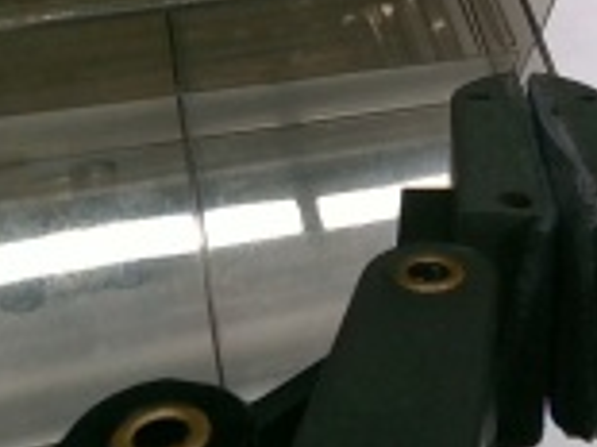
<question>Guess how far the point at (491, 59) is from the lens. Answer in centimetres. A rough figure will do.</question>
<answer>19</answer>
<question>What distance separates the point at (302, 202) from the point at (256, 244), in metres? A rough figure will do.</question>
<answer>0.02</answer>
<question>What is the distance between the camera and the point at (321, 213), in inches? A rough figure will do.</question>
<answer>10</answer>
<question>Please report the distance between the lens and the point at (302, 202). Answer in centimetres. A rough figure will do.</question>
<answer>25</answer>
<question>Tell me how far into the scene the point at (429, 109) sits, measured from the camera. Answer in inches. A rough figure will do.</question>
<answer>8</answer>
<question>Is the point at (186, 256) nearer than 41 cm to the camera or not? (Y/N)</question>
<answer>Y</answer>
